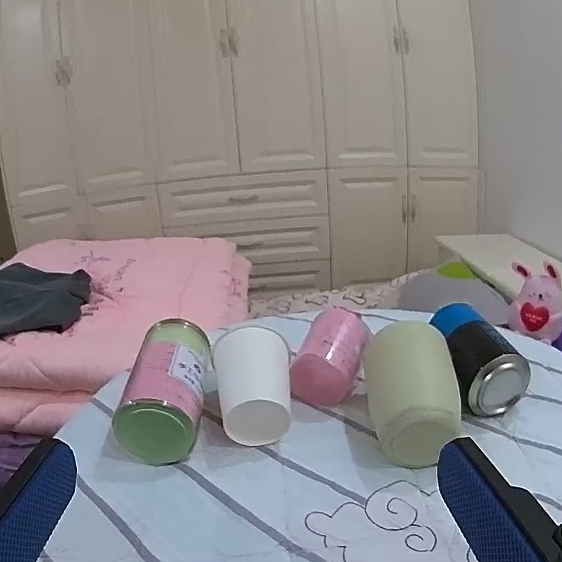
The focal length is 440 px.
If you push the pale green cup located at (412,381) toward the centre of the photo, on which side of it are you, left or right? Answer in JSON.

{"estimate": "right"}

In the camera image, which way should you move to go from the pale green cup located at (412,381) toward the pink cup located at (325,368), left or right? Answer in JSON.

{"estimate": "left"}

